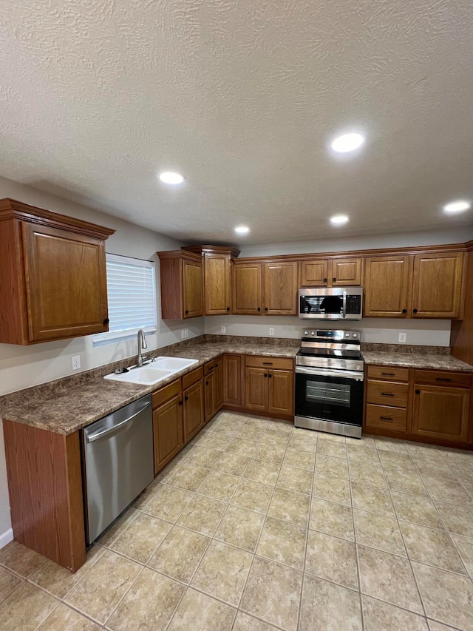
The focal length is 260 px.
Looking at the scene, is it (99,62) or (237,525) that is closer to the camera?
(99,62)

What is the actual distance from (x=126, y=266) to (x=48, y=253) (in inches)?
44.6

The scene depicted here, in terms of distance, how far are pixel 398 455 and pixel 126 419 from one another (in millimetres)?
2697

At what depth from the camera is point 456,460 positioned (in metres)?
2.65

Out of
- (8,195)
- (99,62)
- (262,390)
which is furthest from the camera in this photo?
(262,390)

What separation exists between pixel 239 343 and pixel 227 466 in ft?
6.33

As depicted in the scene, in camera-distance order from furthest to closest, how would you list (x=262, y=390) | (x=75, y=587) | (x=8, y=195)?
(x=262, y=390) → (x=8, y=195) → (x=75, y=587)

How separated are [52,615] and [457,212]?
421 cm

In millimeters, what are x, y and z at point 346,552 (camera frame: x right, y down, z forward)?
(710, 1525, 1700)

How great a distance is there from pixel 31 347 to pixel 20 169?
1179 millimetres

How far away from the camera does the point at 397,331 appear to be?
3.45 meters

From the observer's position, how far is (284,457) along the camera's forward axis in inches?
107

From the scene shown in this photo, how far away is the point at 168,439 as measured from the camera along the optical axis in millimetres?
2473

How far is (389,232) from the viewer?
3.35 metres

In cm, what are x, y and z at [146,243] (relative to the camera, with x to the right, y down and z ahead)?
(-105, -85, 310)

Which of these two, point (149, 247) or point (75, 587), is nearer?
point (75, 587)

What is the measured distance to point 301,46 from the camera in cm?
86

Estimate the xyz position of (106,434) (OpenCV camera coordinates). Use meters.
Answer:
(-0.87, 0.80, 1.77)

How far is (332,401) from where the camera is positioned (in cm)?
316

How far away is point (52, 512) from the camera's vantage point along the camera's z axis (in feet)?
5.34

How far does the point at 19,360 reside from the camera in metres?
1.85

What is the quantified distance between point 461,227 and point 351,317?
1632mm

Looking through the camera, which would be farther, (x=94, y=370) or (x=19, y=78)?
(x=94, y=370)
